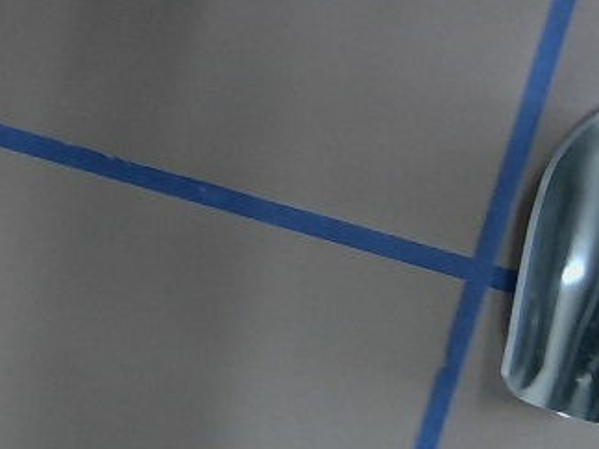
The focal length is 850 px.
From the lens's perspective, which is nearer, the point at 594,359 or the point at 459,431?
the point at 594,359

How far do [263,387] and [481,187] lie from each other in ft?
0.425

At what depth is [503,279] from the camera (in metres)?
0.378

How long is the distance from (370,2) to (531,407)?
190 millimetres

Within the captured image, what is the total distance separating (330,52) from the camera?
0.369 meters

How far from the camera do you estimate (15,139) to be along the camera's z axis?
1.222 ft

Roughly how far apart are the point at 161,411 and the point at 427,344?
121mm

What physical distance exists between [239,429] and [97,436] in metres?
0.063

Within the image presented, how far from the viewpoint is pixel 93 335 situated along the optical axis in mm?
380

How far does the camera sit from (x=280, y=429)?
38.4cm

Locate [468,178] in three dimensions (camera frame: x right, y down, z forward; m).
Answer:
(0.074, -0.020, 0.374)

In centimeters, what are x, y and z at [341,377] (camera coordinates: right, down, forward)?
(1.8, 6.7, 38.2)

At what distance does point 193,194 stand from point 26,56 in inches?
3.75

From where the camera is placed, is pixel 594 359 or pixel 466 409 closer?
pixel 594 359

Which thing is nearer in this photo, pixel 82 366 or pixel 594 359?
pixel 594 359

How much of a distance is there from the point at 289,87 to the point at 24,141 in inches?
4.68

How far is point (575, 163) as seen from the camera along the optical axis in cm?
33.3

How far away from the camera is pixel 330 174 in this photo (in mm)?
374

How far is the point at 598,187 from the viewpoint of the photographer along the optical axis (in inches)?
13.38

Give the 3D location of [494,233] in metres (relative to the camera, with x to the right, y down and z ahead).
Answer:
(0.085, 0.004, 0.376)

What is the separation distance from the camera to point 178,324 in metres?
0.380
